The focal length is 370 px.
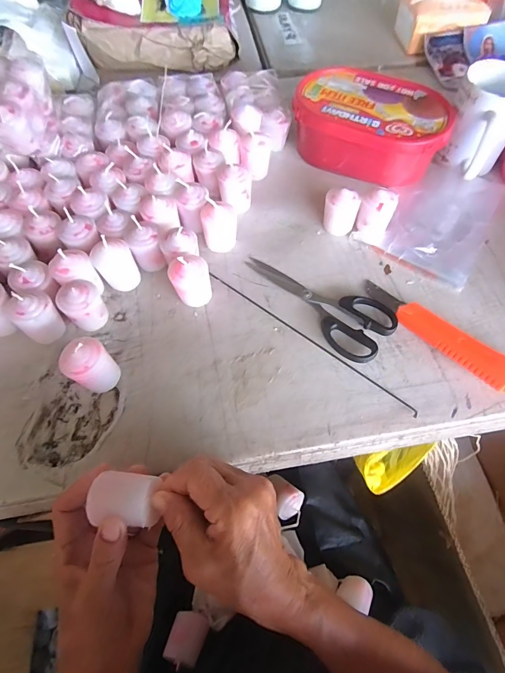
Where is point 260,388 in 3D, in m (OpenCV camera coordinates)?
(0.008, 0.051, 0.345)

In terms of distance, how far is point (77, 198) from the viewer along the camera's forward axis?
42.2 cm

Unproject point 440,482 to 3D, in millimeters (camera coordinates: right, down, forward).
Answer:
(307, 240, 569)

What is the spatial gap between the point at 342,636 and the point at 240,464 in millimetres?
145

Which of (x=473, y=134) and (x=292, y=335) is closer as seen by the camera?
(x=292, y=335)

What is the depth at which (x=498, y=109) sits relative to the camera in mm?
419

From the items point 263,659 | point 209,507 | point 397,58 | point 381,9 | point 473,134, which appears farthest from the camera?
point 381,9

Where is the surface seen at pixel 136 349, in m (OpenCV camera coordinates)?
(-0.116, 0.015, 0.375)

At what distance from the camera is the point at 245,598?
22.0 centimetres

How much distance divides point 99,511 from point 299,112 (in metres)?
0.474

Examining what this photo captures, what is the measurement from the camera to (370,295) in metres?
0.390

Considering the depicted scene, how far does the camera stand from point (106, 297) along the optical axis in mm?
412

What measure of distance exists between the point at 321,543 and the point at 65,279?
398 mm

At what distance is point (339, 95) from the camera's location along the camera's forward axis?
476mm

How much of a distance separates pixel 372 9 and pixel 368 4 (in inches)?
0.99

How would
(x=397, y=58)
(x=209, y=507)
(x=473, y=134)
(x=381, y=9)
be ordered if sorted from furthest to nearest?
(x=381, y=9), (x=397, y=58), (x=473, y=134), (x=209, y=507)

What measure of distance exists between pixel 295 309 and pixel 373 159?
22.1 centimetres

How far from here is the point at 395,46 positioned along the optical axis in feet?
2.225

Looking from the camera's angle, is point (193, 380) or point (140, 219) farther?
point (140, 219)

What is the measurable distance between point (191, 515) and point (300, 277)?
0.266 metres

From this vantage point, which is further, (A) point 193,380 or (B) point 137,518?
(A) point 193,380

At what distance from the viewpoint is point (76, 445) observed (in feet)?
1.104

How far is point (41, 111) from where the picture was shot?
0.474 metres
